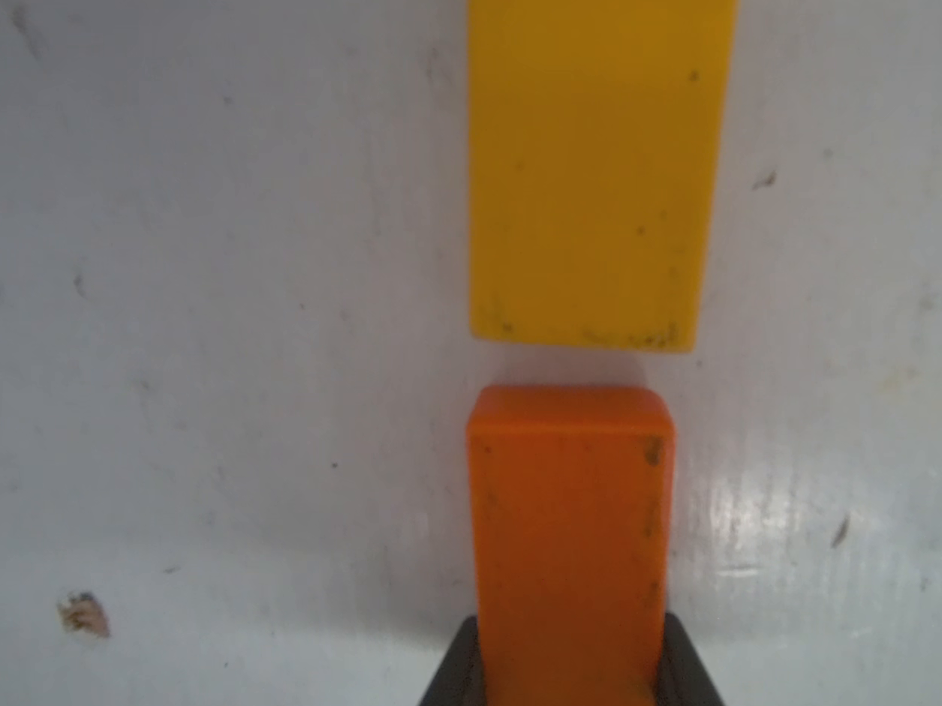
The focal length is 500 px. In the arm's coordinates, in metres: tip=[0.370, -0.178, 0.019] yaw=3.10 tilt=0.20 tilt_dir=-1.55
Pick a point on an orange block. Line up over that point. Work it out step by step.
Orange block: pixel (576, 620)
Where the gripper would land: (538, 628)
Gap right in the image: about 0.005 m
Gap up in the image: about 0.017 m
Image right, in the arm's axes = (cos(yaw), sin(yaw)) = (cos(3.10), sin(3.10)) = (-0.999, 0.042)
Image up, in the arm's axes = (-sin(yaw), cos(yaw)) = (-0.042, -0.999)
Move = gap right * image right + gap up * image up = 0.005 * (-0.999, 0.042) + 0.017 * (-0.042, -0.999) = (-0.006, -0.017) m
New position = tip + move = (0.370, -0.178) + (-0.006, -0.017) = (0.364, -0.195) m
Distance to move = sqrt((-0.006)^2 + (-0.017)^2) = 0.018 m
Lined up already (within 0.02 m)? 0.018 < 0.02, so yes
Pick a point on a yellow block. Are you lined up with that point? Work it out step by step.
Yellow block: pixel (567, 73)
Where the gripper would land: (538, 628)
Gap right in the image: about 0.003 m
Gap up in the image: about 0.086 m
Image right, in the arm's axes = (cos(yaw), sin(yaw)) = (cos(3.10), sin(3.10)) = (-0.999, 0.042)
Image up, in the arm's axes = (-sin(yaw), cos(yaw)) = (-0.042, -0.999)
Move = gap right * image right + gap up * image up = 0.003 * (-0.999, 0.042) + 0.086 * (-0.042, -0.999) = (-0.007, -0.086) m
New position = tip + move = (0.370, -0.178) + (-0.007, -0.086) = (0.363, -0.264) m
Distance to move = sqrt((-0.007)^2 + (-0.086)^2) = 0.086 m
Lined up (within 0.02 m)? 0.086 >= 0.02, so no
